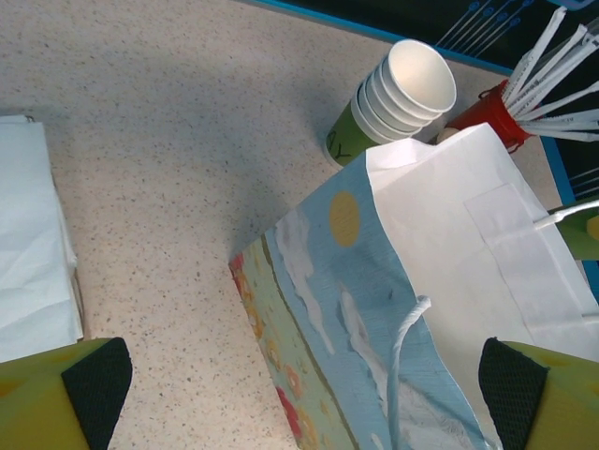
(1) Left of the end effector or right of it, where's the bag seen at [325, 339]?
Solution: right
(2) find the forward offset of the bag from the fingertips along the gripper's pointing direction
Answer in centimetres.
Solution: 12.3 centimeters
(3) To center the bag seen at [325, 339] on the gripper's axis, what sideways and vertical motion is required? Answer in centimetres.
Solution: 1.4 centimeters right, 11.4 centimeters down
